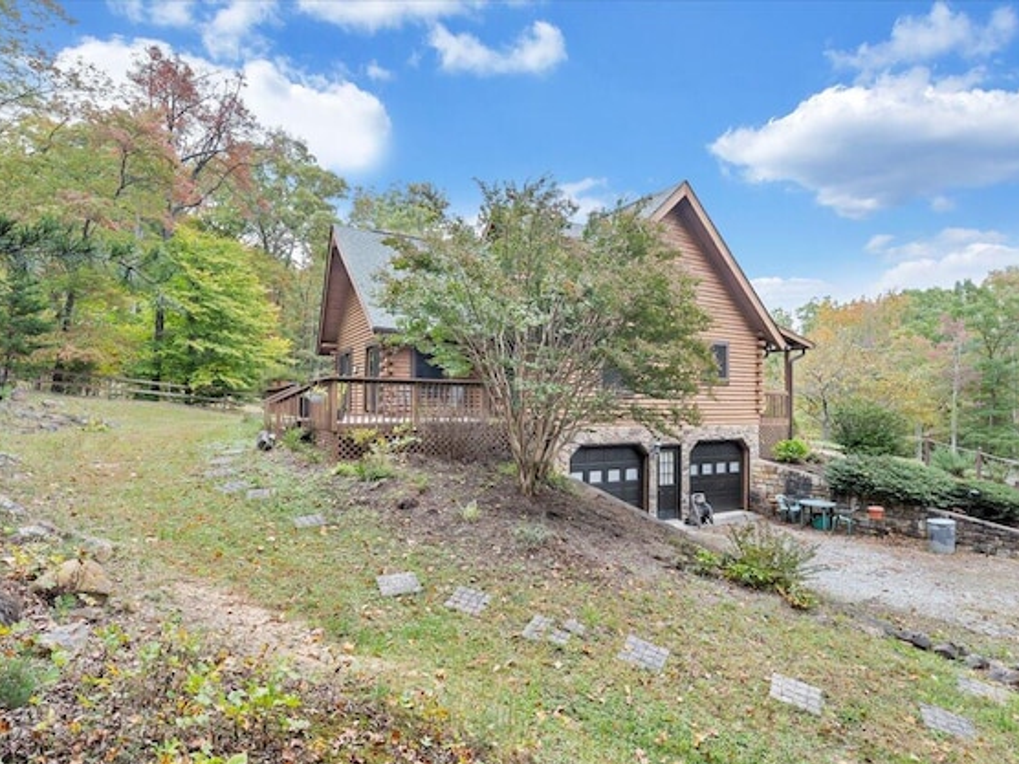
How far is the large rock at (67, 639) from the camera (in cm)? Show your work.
Opposite edges: (38, 637), (89, 637)
Real size ~ 28.5 cm
Size in pixels = 89 - 38 = 51 px
Focal length ~ 560 px
Distance from the camera = focal length * real size / size in pixels = 560 * 28.5 / 51 = 312.9 cm
